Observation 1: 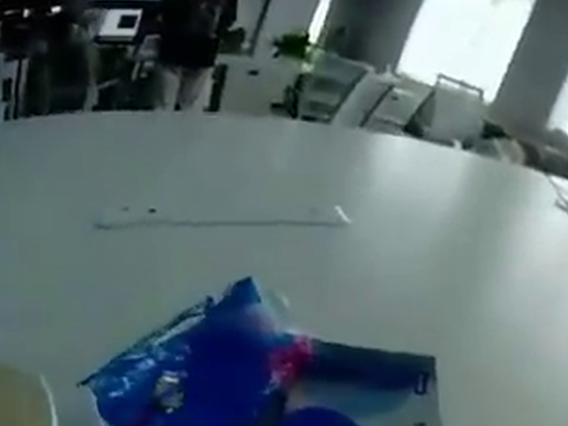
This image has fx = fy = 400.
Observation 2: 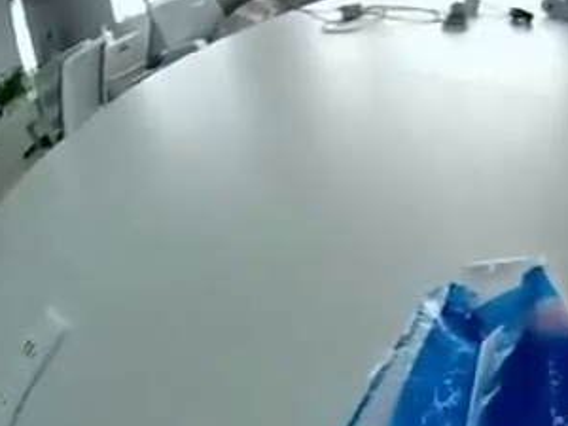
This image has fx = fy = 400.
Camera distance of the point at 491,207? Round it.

It's roughly 0.24m from the lens.

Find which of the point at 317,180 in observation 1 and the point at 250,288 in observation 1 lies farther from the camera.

That's the point at 317,180 in observation 1.

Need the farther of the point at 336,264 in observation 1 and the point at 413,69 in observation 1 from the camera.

The point at 413,69 in observation 1 is more distant.

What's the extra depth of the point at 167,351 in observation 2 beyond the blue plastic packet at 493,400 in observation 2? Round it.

The point at 167,351 in observation 2 is 0.12m farther back.

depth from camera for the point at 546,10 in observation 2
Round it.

It's about 0.75m away.

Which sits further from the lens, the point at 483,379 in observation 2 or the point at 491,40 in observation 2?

The point at 491,40 in observation 2 is further away.

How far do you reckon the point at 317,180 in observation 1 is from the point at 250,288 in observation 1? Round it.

About 0.38m, straight-line.

